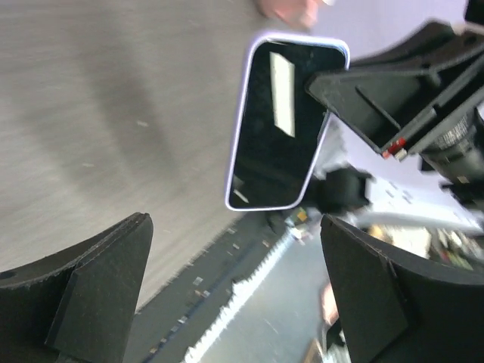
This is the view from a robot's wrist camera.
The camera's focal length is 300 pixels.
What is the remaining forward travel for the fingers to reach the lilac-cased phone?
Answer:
10.7 centimeters
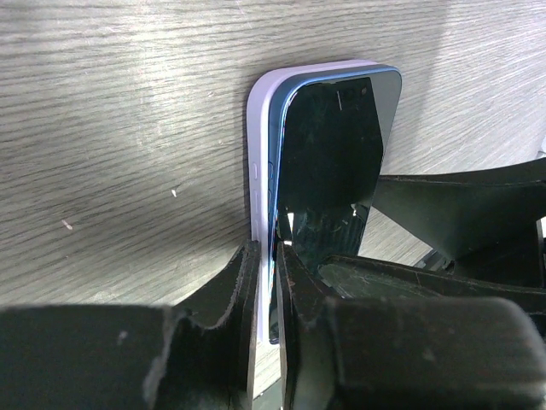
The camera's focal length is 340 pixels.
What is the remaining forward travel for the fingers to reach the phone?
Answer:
2.4 centimeters
